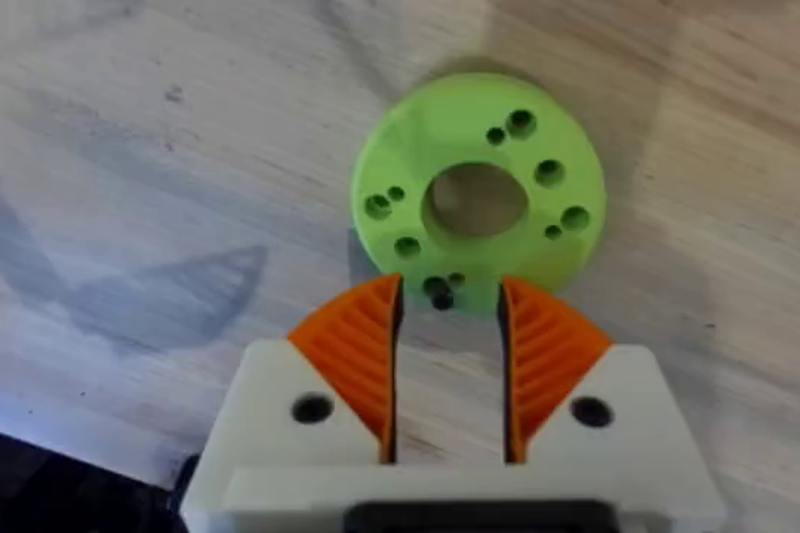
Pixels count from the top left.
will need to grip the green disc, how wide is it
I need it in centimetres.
Approximately 9.0cm.
